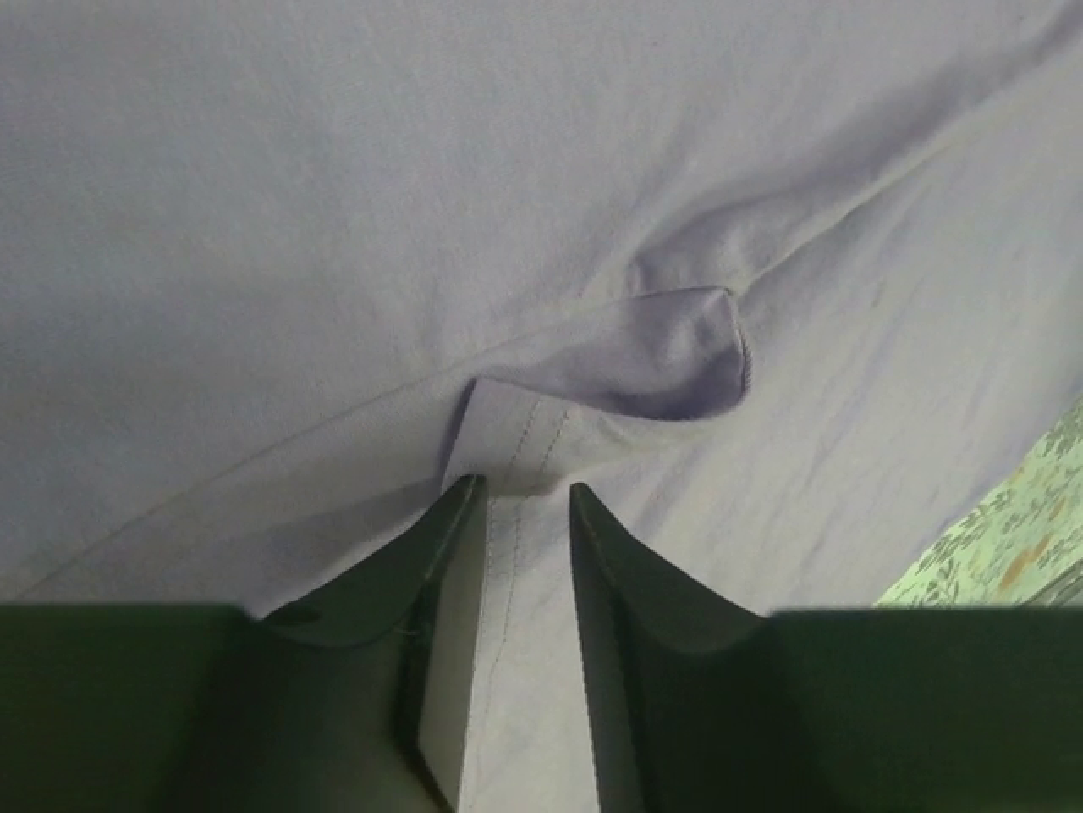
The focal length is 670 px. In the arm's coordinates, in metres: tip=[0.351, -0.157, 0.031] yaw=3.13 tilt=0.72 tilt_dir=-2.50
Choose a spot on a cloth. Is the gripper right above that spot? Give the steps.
Cloth: at (731, 263)
Going straight down, the gripper lands at: (498, 473)
Offset right in the image ≈ 0.064 m
Offset up in the image ≈ 0.042 m
Image right, in the arm's axes = (cos(yaw), sin(yaw)) = (cos(3.13), sin(3.13)) = (-1.000, 0.012)
Image up, in the arm's axes = (-sin(yaw), cos(yaw)) = (-0.012, -1.000)
Move = offset right * image right + offset up * image up = 0.064 * (-1.000, 0.012) + 0.042 * (-0.012, -1.000) = (-0.065, -0.041) m
New position = tip + move = (0.351, -0.157) + (-0.065, -0.041) = (0.286, -0.198) m
Length of the move = sqrt((-0.065)^2 + (-0.041)^2) = 0.077 m
Lined up (within 0.02 m)? 0.077 >= 0.02, so no
